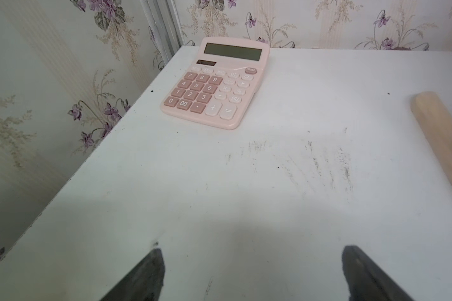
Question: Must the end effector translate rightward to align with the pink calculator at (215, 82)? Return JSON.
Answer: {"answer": false}

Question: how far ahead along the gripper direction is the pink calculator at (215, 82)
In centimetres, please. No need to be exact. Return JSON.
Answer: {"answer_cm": 24}

